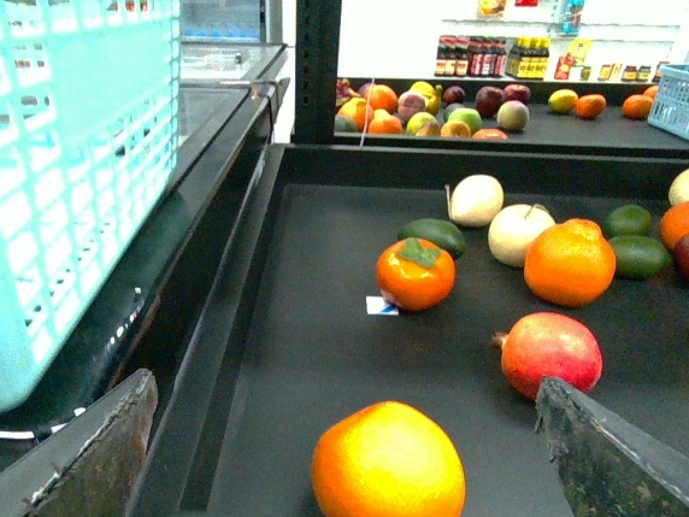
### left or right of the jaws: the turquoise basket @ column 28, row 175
left

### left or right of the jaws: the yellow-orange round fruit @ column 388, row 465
right

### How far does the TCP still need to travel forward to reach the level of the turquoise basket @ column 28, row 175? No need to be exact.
about 10 centimeters

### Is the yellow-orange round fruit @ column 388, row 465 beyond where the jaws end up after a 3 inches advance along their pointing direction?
yes

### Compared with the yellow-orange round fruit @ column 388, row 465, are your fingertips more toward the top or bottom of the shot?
top

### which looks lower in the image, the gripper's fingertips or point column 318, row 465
point column 318, row 465

